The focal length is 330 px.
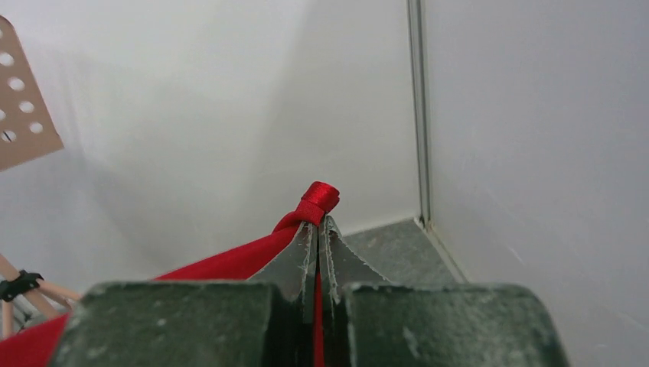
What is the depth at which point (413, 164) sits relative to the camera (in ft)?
2.913

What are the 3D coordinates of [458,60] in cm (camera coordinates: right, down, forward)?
(24.4, -22.3, 59.1)

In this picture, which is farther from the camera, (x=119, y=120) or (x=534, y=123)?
(x=119, y=120)

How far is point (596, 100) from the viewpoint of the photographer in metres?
0.337

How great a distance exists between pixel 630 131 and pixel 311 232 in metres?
0.357

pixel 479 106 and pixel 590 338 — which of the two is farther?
pixel 479 106

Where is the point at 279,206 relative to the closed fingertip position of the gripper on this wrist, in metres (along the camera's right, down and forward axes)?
(-0.114, 0.043, 0.742)

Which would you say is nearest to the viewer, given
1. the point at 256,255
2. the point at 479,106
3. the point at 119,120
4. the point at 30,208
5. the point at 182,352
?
the point at 182,352

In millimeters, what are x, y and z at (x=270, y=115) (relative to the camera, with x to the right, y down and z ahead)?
(-122, -161, 774)

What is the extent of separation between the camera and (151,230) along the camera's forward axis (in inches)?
34.46

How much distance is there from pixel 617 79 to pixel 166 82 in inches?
29.22

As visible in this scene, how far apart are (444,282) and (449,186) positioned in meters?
0.214

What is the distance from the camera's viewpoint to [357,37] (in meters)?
0.717

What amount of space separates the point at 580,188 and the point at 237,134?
655 millimetres

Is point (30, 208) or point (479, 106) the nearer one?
point (479, 106)

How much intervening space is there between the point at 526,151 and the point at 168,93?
0.691m

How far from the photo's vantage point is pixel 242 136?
2.583 feet

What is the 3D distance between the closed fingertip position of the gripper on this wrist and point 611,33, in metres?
0.352

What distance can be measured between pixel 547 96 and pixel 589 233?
0.557ft

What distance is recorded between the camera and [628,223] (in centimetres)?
33.1

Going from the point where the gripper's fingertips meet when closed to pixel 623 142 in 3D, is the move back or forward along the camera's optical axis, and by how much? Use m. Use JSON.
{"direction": "forward", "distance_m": 0.169}

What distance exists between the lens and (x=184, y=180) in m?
0.820

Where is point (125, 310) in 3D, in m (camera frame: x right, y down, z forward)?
(-0.020, 0.013, 0.033)

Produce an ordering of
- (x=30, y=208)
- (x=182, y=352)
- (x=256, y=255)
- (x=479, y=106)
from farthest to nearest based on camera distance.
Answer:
(x=30, y=208)
(x=479, y=106)
(x=256, y=255)
(x=182, y=352)

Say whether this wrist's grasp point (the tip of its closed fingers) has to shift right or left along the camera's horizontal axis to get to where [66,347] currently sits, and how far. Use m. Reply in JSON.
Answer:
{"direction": "left", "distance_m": 0.022}

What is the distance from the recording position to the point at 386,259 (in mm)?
827

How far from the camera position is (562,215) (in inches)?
16.48
